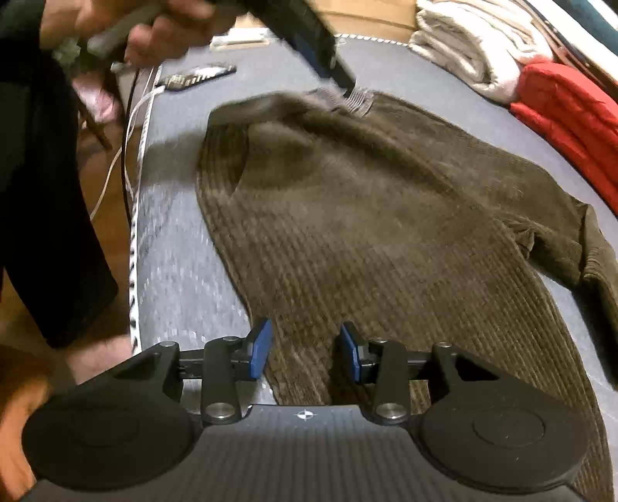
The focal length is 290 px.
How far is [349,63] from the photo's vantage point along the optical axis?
645mm

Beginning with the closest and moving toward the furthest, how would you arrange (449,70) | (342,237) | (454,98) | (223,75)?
(342,237), (223,75), (454,98), (449,70)

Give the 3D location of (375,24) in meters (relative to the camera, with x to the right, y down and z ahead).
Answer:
(0.279, -0.953, 0.854)

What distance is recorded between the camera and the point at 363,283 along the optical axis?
205 millimetres

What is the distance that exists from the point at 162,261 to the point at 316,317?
0.424 feet

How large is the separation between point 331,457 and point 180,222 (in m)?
0.236

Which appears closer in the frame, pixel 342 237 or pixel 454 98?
pixel 342 237

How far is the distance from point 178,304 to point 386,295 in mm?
150

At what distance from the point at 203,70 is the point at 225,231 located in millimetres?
474

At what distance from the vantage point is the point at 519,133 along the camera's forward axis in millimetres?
556

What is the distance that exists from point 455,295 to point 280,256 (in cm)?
14.0

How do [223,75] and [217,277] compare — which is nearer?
[217,277]

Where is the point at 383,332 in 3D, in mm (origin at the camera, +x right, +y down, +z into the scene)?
(51, 49, 184)

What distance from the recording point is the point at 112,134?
1028mm

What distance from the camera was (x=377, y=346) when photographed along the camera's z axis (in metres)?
0.094

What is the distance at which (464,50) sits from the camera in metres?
0.696

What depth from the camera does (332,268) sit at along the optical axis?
20.9 cm

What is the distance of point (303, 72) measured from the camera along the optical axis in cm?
54.3

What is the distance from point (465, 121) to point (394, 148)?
365mm

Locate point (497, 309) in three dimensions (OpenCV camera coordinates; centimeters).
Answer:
(15.7, 4.1, 19.7)

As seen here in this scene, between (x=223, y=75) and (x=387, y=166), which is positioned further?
(x=223, y=75)

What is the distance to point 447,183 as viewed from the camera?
277mm

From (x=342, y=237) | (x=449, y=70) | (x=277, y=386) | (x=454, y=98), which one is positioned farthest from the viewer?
(x=449, y=70)
